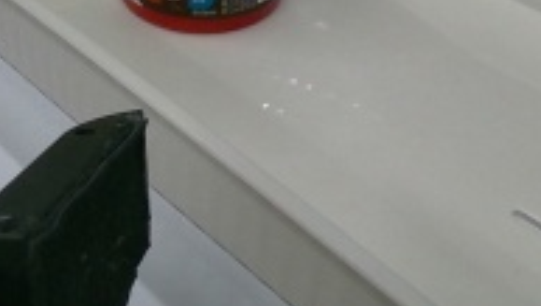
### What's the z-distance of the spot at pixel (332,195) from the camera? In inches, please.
~7.1 inches

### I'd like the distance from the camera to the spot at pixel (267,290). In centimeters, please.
~15.8 centimeters

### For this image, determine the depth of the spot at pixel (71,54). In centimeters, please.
~16.6 centimeters

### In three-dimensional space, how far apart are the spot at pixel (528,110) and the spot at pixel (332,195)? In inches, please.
~3.3 inches

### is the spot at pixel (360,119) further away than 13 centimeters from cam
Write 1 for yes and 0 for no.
1

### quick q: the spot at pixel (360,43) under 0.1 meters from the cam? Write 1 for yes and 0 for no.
0

